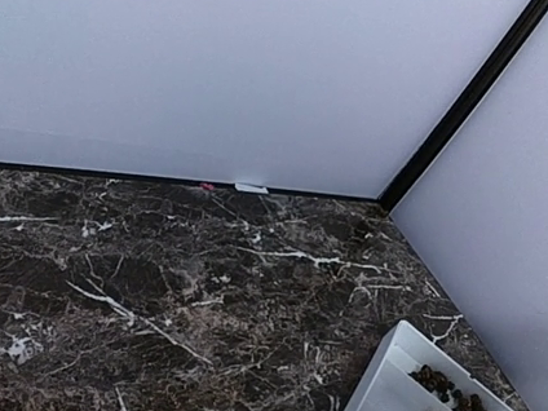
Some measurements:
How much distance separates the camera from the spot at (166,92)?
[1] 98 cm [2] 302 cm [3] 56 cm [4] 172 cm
3
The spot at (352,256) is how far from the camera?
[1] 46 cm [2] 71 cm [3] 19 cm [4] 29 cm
2
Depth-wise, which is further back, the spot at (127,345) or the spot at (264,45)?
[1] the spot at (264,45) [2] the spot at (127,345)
1
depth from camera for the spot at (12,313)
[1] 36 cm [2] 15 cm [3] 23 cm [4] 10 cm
1
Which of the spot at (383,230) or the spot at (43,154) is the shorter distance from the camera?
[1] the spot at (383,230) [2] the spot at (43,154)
2
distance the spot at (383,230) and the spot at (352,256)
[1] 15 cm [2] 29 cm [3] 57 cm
1
